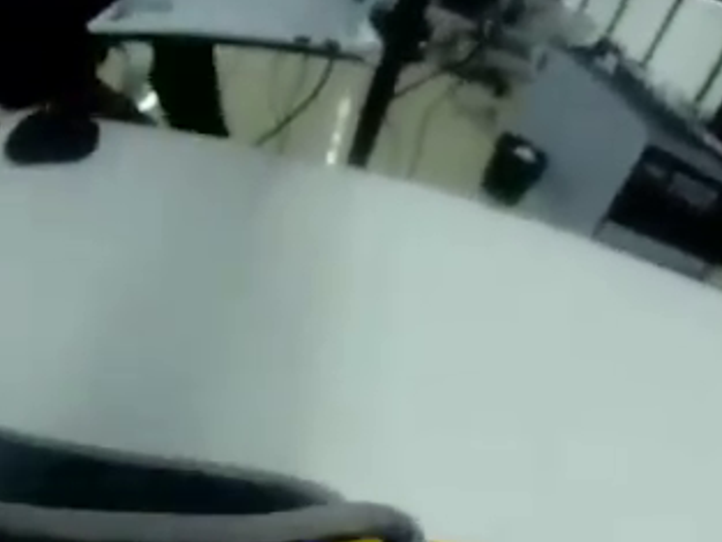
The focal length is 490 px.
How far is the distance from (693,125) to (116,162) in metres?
2.45

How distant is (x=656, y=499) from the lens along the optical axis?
0.29 metres

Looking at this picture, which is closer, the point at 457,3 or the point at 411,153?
the point at 411,153

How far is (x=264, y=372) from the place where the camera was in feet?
0.95

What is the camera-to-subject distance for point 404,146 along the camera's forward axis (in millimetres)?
2440

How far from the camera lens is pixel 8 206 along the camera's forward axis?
329 millimetres

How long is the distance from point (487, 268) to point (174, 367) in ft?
0.95

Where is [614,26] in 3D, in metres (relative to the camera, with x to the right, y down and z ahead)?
(2.685, -2.763, 4.345)

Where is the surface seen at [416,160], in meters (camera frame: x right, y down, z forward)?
(0.264, -0.543, 2.335)

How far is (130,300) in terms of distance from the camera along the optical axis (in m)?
0.30

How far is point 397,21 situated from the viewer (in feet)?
1.83

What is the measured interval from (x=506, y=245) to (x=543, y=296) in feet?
0.24

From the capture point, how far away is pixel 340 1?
1.589 feet

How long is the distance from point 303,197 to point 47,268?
0.23 m

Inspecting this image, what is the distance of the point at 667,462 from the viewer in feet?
1.04

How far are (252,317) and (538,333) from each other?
9.23 inches

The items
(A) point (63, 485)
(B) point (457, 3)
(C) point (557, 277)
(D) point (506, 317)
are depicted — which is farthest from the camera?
(B) point (457, 3)

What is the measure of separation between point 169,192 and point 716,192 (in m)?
2.23

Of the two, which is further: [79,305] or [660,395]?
[660,395]

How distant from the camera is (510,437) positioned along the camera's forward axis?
301 mm

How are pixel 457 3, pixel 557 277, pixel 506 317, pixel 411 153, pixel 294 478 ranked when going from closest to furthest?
pixel 294 478 < pixel 506 317 < pixel 557 277 < pixel 411 153 < pixel 457 3

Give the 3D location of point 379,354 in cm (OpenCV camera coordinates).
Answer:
(1.2, 5.6, 32.5)

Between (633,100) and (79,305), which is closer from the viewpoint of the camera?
(79,305)
